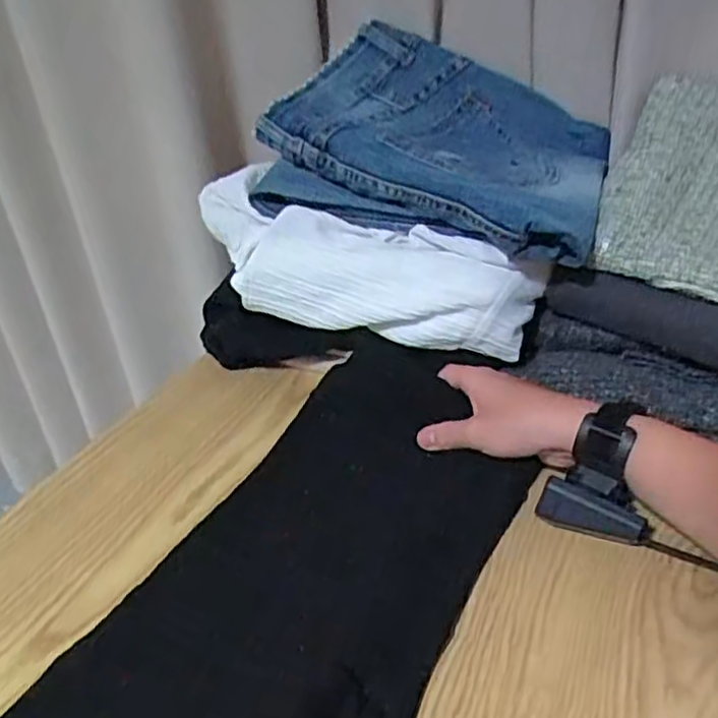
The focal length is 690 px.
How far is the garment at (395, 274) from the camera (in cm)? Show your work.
Edge pixels: (199, 195), (532, 315)
Actual span ≈ 31.5 cm
Span in pixels = √((532 - 199)² + (315 - 195)²) = 354 px
Distance from the camera = focal length · actual span / span in pixels = 690 · 31.5 / 354 = 61.4 cm
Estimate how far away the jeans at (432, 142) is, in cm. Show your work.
Edge pixels: (259, 118), (599, 207)
Actual span ≈ 31.9 cm
Span in pixels = √((599 - 259)² + (207 - 118)²) = 351 px
Distance from the camera = focal length · actual span / span in pixels = 690 · 31.9 / 351 = 62.7 cm
